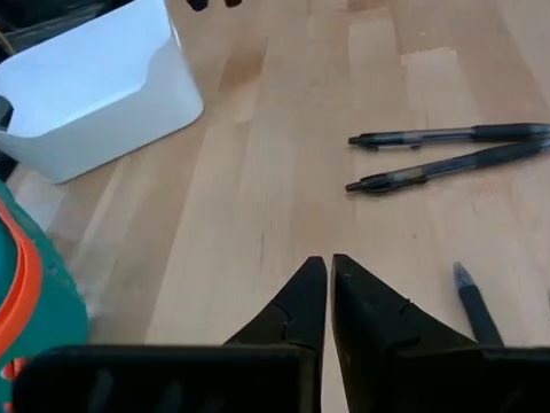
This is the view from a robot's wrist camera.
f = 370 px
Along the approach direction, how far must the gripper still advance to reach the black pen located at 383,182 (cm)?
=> around 15.2 centimeters
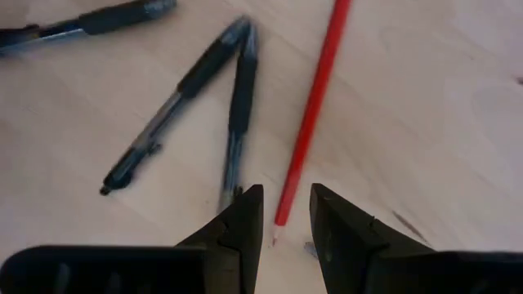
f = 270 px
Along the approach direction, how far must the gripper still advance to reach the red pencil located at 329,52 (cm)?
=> around 4.8 centimeters
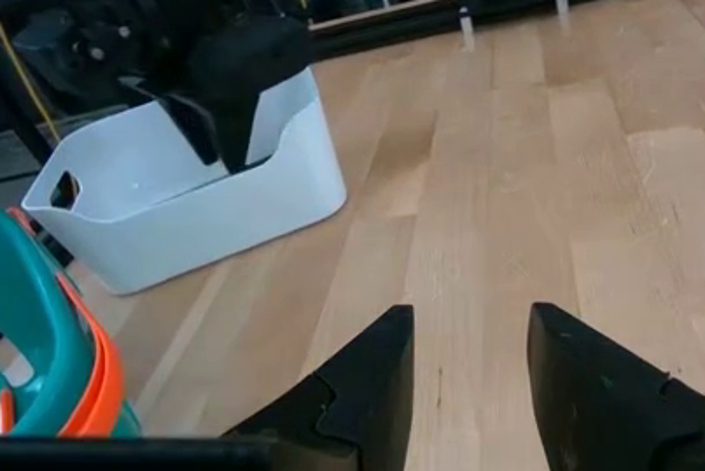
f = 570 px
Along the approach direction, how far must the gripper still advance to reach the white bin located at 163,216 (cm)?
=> around 24.0 centimeters
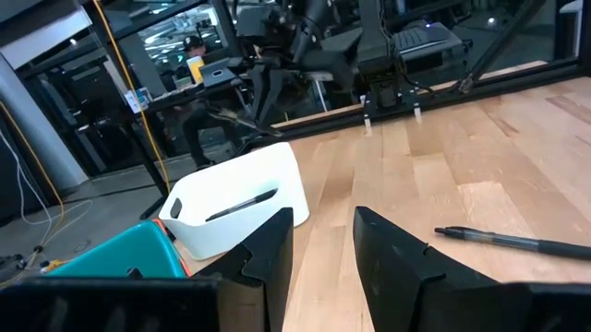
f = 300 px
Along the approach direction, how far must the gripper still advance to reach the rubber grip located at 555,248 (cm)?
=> around 12.2 centimeters
